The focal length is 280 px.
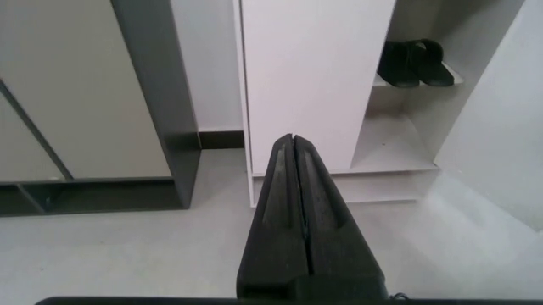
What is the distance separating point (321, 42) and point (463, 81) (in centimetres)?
35.6

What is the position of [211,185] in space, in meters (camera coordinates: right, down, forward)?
(-0.184, 0.092, 0.885)

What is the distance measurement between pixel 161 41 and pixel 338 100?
437 mm

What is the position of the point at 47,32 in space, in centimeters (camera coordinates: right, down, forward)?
(-38.8, -21.8, 48.7)

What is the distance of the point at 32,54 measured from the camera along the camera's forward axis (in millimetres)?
510

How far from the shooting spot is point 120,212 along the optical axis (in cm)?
80.9

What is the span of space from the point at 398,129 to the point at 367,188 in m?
0.208

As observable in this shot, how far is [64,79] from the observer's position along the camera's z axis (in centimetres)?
54.2

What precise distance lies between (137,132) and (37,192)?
1.294 feet

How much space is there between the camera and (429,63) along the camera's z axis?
66.3 cm

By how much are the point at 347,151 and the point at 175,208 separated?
0.513 m

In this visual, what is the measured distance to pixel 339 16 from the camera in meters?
0.522

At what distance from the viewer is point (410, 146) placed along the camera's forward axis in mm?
797

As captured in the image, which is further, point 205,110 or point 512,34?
point 205,110

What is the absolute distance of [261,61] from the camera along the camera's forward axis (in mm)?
585

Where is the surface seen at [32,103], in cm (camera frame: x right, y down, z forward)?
(-48.9, -11.0, 57.3)

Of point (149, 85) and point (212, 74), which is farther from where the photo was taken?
point (212, 74)

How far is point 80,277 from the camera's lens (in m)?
0.683

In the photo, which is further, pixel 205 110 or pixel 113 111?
pixel 205 110

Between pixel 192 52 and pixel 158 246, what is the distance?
55.2 cm

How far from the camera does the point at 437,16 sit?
726mm
